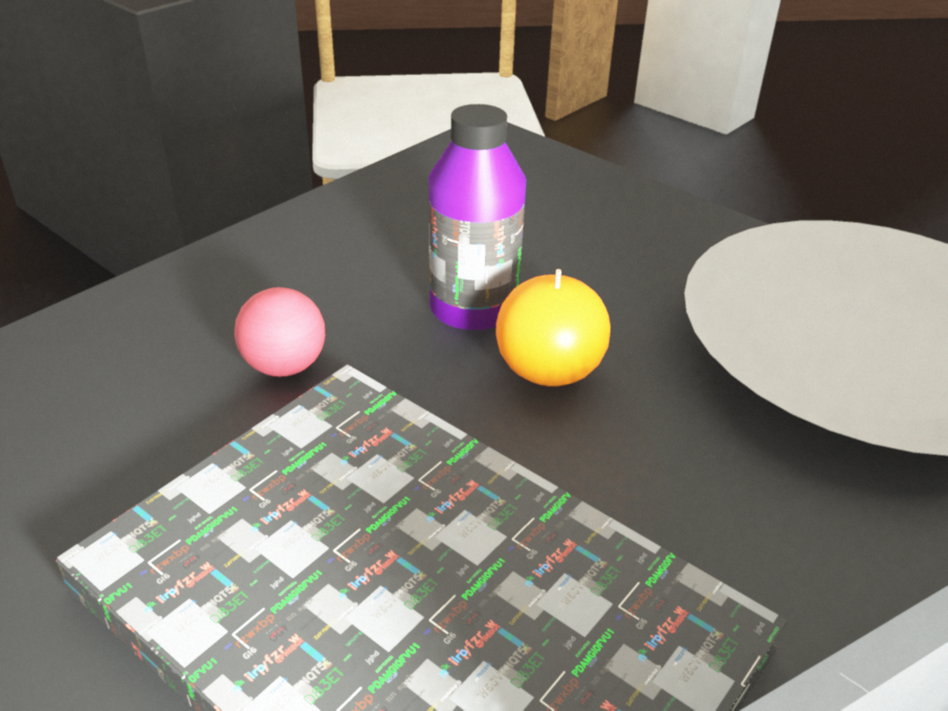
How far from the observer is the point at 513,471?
42.2 centimetres

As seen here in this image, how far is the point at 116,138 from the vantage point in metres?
1.82

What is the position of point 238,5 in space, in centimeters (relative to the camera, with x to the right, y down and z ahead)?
(-43.5, -64.6, 168.8)

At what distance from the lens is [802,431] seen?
0.48 meters

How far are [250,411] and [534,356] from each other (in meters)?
0.15

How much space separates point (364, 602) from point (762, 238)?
365 mm

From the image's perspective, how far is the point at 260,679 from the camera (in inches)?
13.23

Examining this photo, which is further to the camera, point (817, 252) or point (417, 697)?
point (817, 252)

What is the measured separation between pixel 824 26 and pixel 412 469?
149.87 inches

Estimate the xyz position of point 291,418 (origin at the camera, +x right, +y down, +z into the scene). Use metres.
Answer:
(-0.089, 0.031, 0.447)

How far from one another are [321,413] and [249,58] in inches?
58.31

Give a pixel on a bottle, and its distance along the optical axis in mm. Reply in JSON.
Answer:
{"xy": [475, 220], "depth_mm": 494}

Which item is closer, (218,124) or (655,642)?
(655,642)

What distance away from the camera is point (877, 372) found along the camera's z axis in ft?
1.68

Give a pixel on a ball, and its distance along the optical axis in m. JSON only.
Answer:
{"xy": [280, 332], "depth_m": 0.471}

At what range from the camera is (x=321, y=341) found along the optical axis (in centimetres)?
49.0

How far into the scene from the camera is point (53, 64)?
1859mm

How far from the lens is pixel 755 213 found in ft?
8.08
